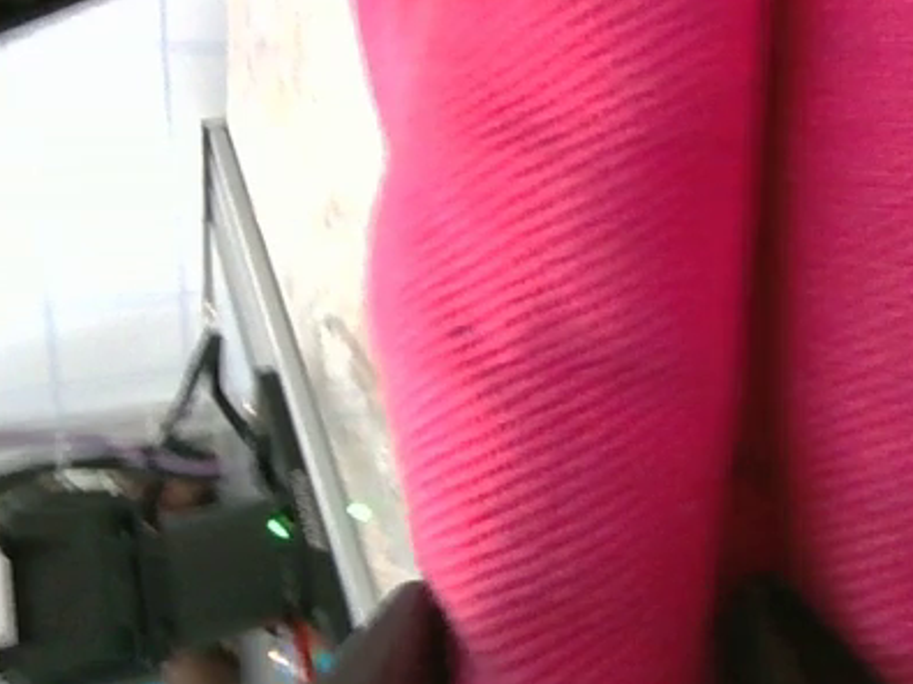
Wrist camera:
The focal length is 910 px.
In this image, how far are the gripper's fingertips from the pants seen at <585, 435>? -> 3.2 centimeters
